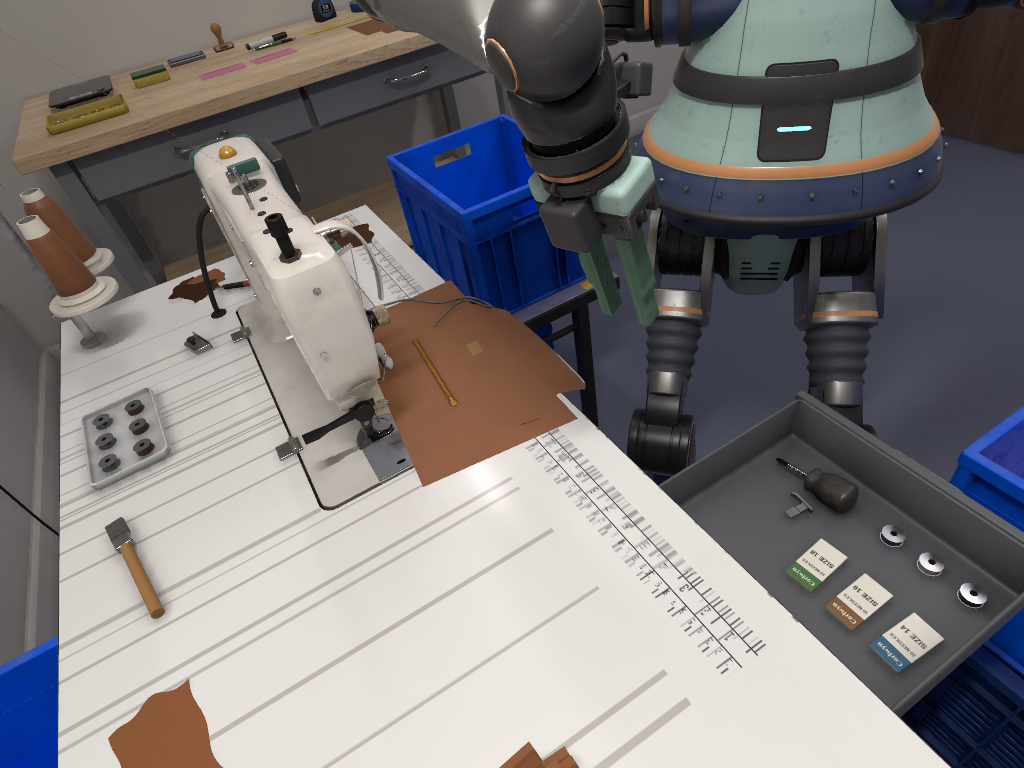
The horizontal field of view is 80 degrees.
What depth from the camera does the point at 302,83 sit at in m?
1.628

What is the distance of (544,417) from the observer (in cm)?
68.7

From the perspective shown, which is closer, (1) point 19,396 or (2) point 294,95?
(2) point 294,95

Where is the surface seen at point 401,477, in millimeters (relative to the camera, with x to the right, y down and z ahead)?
(-118, 100, 656)

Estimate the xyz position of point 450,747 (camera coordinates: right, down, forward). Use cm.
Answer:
(-4.6, 27.0, 45.5)

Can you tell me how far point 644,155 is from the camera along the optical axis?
841 millimetres

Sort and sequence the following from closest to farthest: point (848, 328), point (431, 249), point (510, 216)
point (848, 328)
point (510, 216)
point (431, 249)

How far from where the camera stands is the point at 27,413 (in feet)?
6.201

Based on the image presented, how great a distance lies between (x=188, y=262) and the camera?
7.365 ft

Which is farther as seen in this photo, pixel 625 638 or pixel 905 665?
pixel 905 665

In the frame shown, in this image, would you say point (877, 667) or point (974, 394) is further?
point (974, 394)

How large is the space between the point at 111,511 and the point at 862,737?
29.25 inches

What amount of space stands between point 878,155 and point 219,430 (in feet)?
2.771

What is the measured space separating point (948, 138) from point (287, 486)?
3.023 m

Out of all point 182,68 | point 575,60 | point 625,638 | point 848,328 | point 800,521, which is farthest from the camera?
point 182,68

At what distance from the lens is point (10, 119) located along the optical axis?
1.864 meters

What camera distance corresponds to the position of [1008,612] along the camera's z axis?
1.667ft

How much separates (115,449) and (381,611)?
446 mm

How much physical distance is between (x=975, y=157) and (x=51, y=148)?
10.117 ft

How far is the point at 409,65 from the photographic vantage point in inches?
70.63

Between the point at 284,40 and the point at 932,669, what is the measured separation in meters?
2.160

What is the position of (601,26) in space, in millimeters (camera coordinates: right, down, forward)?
(49, -197, 338)

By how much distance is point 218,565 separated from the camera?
608mm
